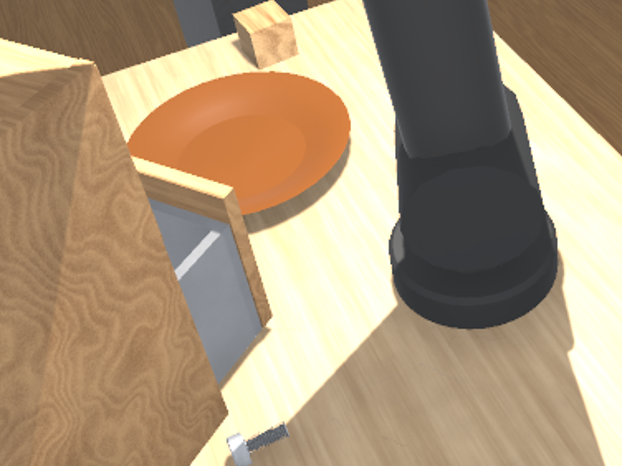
Which has the larger distance to the camera, the plate at (248,134) or the point at (164,215)?
[1] the point at (164,215)
[2] the plate at (248,134)
2

Which has the larger distance to the camera, the point at (200,157) or the point at (146,438)?
[1] the point at (146,438)
[2] the point at (200,157)
2

Which has the larger distance to the camera, the point at (235,166) or the point at (470,232)?
[1] the point at (470,232)
[2] the point at (235,166)
2

Which has the larger distance to the camera, the point at (282,114) or the point at (239,250)?
[1] the point at (239,250)
[2] the point at (282,114)
2

What's the as-the-crow-flies distance from the plate at (248,134) to the point at (146,438)?
[1] 15 inches
[2] 21 inches
1

distance the point at (200,157) and the point at (239,250)
[1] 5 inches
[2] 20 inches
[3] 10 inches
3

Quick check: how far is the point at (235,166) from the point at (282,114)?
[1] 5 inches
[2] 3 inches
[3] 7 inches
2

